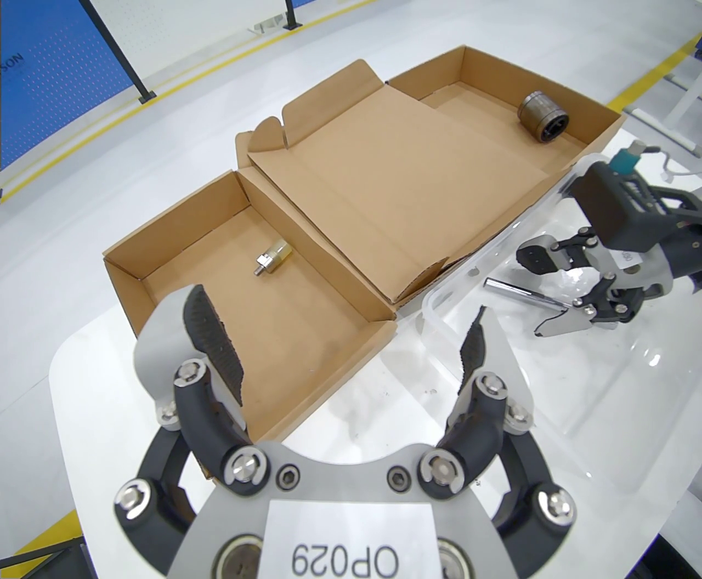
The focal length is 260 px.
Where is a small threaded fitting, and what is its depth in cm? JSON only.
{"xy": [271, 259], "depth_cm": 35.3}
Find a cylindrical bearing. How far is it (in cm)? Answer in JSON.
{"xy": [543, 117], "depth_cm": 39.8}
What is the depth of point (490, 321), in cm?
11.0
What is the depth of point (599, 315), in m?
0.23
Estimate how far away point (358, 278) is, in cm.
27.6
